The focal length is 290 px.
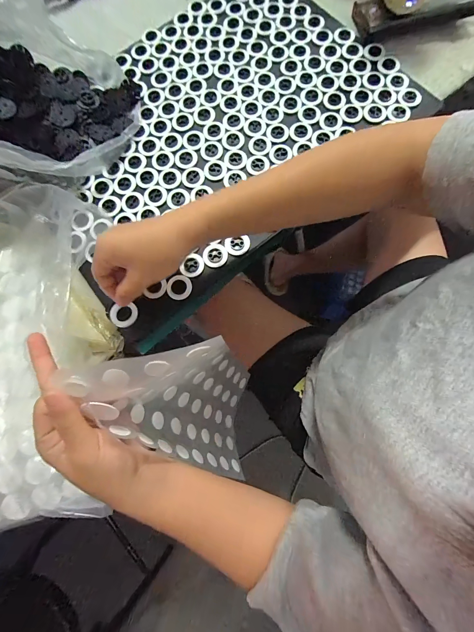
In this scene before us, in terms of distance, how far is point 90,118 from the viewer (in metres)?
0.37

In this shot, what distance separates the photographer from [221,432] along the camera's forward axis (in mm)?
402

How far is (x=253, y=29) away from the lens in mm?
403

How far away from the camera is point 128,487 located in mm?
226

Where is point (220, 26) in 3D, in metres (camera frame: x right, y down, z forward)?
(-0.024, -0.412, 0.407)

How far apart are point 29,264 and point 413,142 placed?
1.349 ft

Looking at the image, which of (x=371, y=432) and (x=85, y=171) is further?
(x=85, y=171)

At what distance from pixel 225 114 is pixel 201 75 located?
73 mm

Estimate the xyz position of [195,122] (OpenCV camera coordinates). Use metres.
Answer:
(-0.054, -0.252, 0.372)

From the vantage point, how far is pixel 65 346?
0.31 m

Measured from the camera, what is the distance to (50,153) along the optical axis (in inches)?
13.57

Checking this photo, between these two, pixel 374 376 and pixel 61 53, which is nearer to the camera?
pixel 374 376

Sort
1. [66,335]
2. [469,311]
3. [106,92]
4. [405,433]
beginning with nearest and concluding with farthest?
[405,433], [469,311], [66,335], [106,92]

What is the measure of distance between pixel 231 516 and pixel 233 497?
0.02m

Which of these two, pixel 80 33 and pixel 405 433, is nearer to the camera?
pixel 405 433

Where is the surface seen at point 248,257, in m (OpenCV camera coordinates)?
(0.014, -0.069, 0.336)

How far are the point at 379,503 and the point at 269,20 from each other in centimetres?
59.4

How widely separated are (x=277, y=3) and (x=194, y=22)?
0.409ft

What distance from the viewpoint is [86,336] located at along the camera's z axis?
0.32 metres

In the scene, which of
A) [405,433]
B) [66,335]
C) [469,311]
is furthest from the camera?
[66,335]

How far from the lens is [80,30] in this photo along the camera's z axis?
0.40 m

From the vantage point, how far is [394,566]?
17.3 centimetres

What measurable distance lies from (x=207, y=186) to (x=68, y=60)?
0.762 feet
